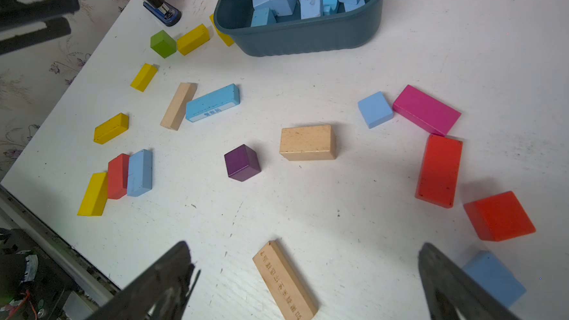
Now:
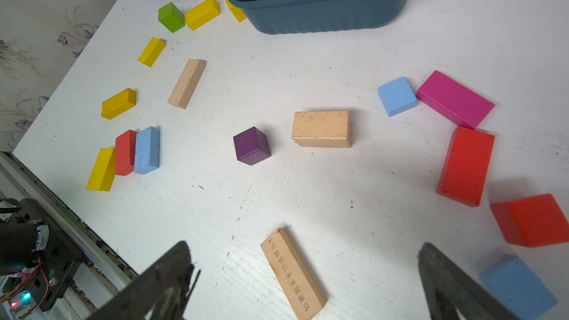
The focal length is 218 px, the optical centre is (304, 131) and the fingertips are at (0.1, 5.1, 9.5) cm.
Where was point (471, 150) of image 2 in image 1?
[443, 156]
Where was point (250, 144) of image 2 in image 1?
[241, 161]
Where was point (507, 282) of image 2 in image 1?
[481, 276]
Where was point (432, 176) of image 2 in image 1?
[410, 181]
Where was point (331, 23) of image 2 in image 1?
[313, 45]
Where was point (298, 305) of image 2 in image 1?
[290, 315]
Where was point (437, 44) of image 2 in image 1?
[409, 61]
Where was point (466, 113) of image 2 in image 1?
[436, 122]
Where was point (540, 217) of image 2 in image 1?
[504, 213]
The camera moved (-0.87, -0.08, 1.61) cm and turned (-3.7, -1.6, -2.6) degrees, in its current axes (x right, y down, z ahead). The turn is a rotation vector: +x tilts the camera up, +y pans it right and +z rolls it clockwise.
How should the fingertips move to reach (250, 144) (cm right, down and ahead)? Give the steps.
In image 1: (241, 161)
Lens distortion: small
Corrected for the turn = (241, 161) rotated by (3.7, 1.6, 2.6) degrees = (247, 144)
Parallax in x = 247 - 250 = -3 px, too small to triangulate
Estimated depth: about 24.4 cm
Right of the camera = (x - centre x) * depth / focal length = (250 - 304) * 24.4 / 218 = -6.0 cm
Down from the camera = (y - centre y) * depth / focal length = (144 - 131) * 24.4 / 218 = 1.5 cm
From the fingertips = (right, down, depth) - fingertips = (-6.0, 1.5, 24.4) - (0.1, 5.1, 9.5) = (-6.1, -3.6, 14.9) cm
If I closed now, would that point be between the fingertips? no
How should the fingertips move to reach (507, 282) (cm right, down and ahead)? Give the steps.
In image 1: (481, 276)
Lens distortion: small
Corrected for the turn = (481, 276) rotated by (3.7, 1.6, 2.6) degrees = (477, 267)
Parallax in x = 477 - 507 = -30 px
Pixels from centre = 477 - 304 = 173 px
Depth = (focal length * move right - pixels from centre * move ahead) / parallax = (218 * (-0.87) - 173 * 1.61) / (-30) = (-189.66 - 278.53) / (-30) = -468.19 / (-30) = 15.6 cm
Right of the camera: about 14.6 cm
Down from the camera: about 10.1 cm
From the fingertips = (right, down, depth) - fingertips = (14.6, 10.1, 15.6) - (0.1, 5.1, 9.5) = (14.5, 5.0, 6.1) cm
If I closed now, would that point be between the fingertips? no
